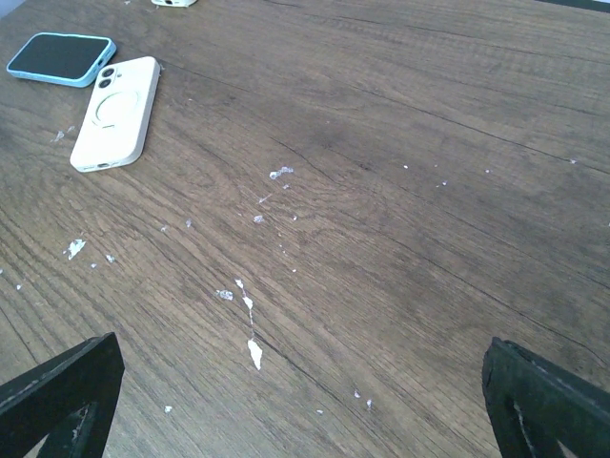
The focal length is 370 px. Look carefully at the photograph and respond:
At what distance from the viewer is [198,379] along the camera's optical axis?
0.255 m

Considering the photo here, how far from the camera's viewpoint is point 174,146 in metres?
0.368

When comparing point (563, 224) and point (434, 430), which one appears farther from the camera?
point (563, 224)

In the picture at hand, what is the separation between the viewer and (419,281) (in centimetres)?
25.3

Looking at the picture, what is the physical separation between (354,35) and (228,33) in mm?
155

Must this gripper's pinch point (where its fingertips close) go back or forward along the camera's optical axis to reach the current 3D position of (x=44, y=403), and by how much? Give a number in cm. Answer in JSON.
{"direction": "back", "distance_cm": 2.7}

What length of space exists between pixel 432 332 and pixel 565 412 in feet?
0.582

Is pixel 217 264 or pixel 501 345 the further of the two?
pixel 217 264

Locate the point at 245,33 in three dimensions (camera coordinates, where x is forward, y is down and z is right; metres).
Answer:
(0.433, -0.228, -0.068)

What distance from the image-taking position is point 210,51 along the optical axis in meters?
0.431

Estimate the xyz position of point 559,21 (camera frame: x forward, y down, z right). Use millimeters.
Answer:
(337, -189, 235)

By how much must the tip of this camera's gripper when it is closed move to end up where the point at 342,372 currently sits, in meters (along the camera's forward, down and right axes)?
(0.141, 0.057, 0.024)

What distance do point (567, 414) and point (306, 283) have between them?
8.28 inches

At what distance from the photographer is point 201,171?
13.58 inches

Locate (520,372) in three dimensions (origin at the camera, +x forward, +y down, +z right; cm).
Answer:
(7.8, 3.0, 4.6)

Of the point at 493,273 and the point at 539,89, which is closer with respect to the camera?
the point at 493,273

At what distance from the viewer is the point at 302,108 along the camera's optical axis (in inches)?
13.95

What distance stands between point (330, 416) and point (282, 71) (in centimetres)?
32.4

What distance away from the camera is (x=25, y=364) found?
0.290 metres

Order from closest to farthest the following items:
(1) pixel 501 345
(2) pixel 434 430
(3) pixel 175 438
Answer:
1. (1) pixel 501 345
2. (2) pixel 434 430
3. (3) pixel 175 438

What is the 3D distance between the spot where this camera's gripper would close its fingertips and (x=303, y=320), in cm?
16.6

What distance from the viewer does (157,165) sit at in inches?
14.22

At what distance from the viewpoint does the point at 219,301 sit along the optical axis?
27.9cm

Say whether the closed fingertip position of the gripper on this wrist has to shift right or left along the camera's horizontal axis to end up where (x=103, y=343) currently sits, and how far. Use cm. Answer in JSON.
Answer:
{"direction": "left", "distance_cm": 4.9}

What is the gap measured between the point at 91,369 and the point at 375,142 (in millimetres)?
279

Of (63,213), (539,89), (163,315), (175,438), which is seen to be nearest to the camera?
(175,438)
